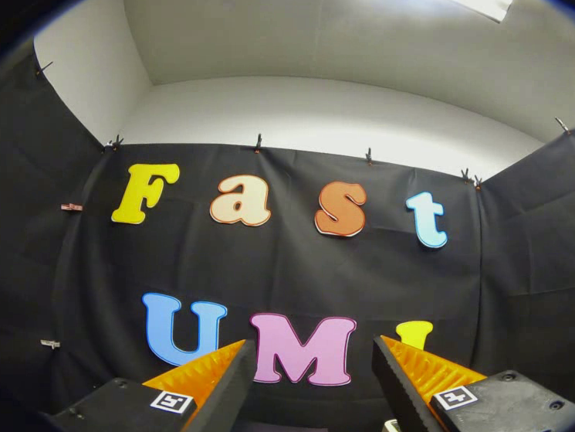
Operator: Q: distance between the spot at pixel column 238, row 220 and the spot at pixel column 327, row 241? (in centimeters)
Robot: 32.9 cm
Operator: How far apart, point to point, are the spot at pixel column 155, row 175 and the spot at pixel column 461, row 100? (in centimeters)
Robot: 236.1 cm
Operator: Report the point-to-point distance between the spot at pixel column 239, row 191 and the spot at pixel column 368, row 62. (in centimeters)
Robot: 158.0 cm
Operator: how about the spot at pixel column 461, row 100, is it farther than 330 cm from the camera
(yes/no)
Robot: No
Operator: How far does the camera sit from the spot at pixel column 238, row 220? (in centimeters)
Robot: 89.0 cm
